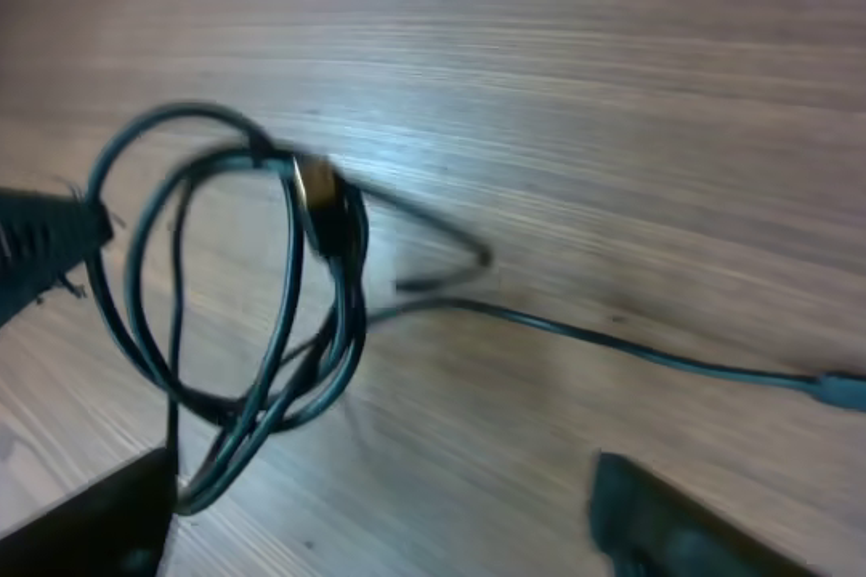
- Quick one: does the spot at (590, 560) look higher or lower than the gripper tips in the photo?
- Lower
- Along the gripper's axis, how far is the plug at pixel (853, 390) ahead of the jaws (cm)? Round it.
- 11 cm
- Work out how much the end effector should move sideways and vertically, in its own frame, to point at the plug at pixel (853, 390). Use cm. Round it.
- Right by 19 cm, down by 6 cm
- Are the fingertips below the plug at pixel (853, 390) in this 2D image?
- Yes
